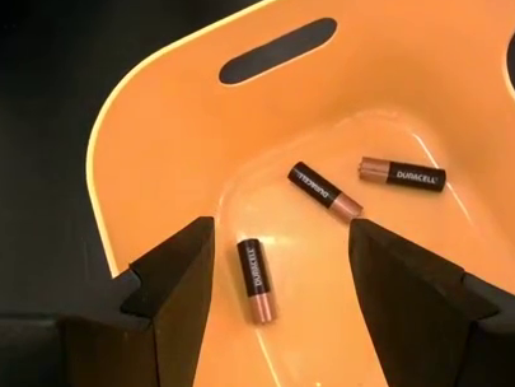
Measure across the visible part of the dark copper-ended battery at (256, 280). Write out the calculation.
True span ≈ 5.0 cm
Endpoints: (247, 239), (266, 322)
Span in pixels = √((266 − 247)² + (322 − 239)²) = 85 px
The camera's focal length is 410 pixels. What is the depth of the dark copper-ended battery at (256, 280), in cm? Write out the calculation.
Depth = focal length × true span / span in pixels = 410 × 5.0 / 85 = 24.1 cm
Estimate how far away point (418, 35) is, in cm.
20.9
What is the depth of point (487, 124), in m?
0.211
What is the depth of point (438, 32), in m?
0.202
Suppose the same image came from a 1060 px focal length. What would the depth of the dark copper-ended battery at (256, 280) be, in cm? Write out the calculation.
Depth = focal length × true span / span in pixels = 1060 × 5.0 / 85 = 62.4 cm
